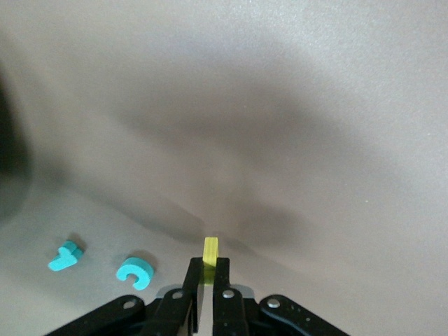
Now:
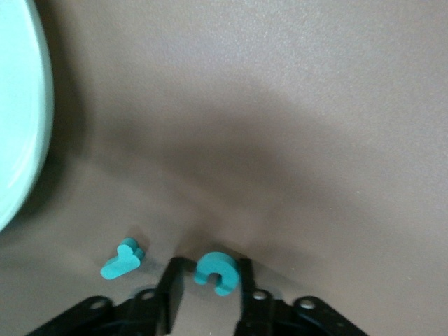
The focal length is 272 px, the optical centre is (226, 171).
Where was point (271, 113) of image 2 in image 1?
[168, 162]
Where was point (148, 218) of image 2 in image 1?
[83, 228]
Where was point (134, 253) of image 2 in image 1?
[72, 253]
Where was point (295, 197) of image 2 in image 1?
[191, 222]
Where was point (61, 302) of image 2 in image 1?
[23, 281]
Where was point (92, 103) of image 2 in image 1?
[33, 145]
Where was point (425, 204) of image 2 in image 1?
[291, 236]
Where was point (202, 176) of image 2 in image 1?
[120, 202]
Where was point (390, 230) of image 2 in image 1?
[265, 252]
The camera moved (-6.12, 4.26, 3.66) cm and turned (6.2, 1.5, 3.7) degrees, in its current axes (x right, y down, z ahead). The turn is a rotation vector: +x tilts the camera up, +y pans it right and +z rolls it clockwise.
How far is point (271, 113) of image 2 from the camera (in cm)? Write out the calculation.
In image 1: (168, 162)
Lens distortion: small
Without the rotation = (168, 162) rotated by (-6.2, -1.5, -3.7) degrees = (161, 196)
Parallax in x = 161 − 271 = -110 px
Pixels from centre = 161 − 226 = -65 px
Depth = (focal length × move right − pixels from centre × move ahead) / parallax = (272 × (-6.12) − (-65) × 3.66) / (-110) = (-1664.64 − (-237.9)) / (-110) = -1426.74 / (-110) = 13.0 cm
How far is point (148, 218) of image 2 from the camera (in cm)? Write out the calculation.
In image 1: (83, 228)
Lens distortion: small
Without the rotation = (83, 228) rotated by (-6.2, -1.5, -3.7) degrees = (74, 271)
Parallax in x = 74 − 148 = -74 px
Pixels from centre = 74 − 226 = -152 px
Depth = (focal length × move right − pixels from centre × move ahead) / parallax = (272 × (-6.12) − (-152) × 3.66) / (-74) = (-1664.64 − (-556.32)) / (-74) = -1108.32 / (-74) = 15.0 cm
